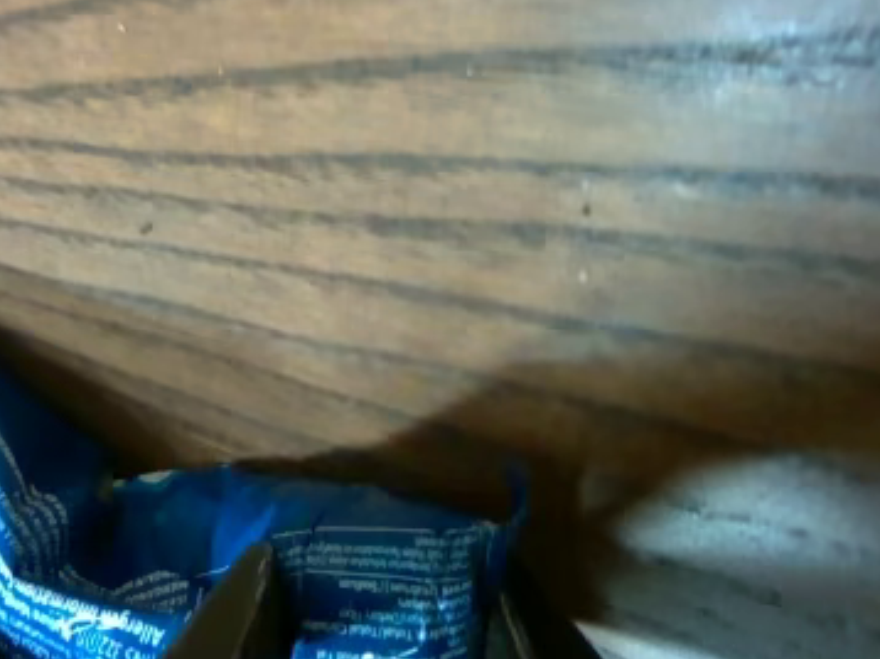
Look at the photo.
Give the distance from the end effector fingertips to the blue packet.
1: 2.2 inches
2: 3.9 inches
1
